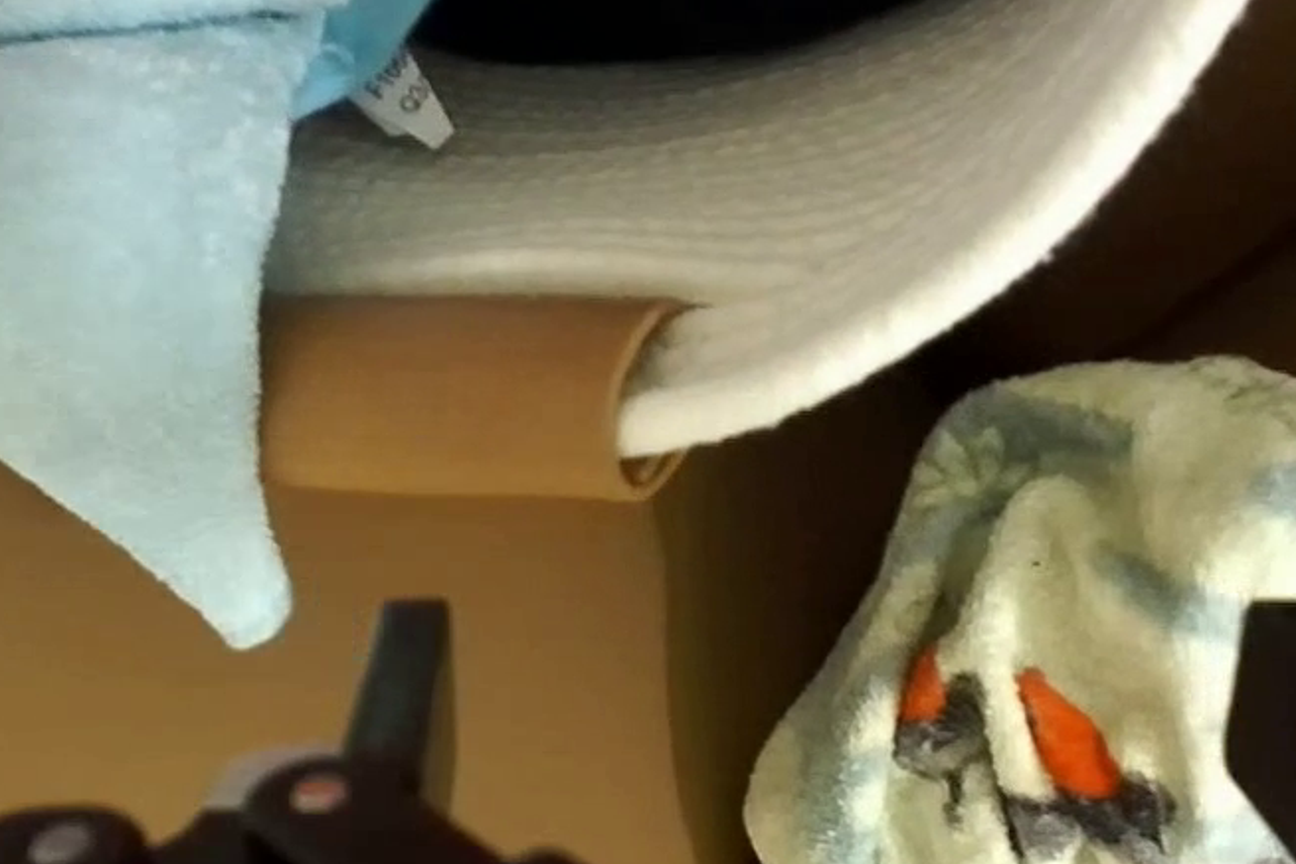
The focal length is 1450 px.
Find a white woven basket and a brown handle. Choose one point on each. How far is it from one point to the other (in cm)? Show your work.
White woven basket: pixel (893, 335), depth ≈ 19.4 cm
Brown handle: pixel (456, 394), depth ≈ 22.9 cm
Gap in the image plane ≈ 6.2 cm
Depth gap = 22.9 - 19.4 = 3.5 cm
Total distance = √(gap in the image plane² + depth gap²) = √(6.2² + 3.5²) = 7.1 cm
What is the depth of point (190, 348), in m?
0.237
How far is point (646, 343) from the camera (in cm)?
22.7
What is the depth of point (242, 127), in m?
0.248
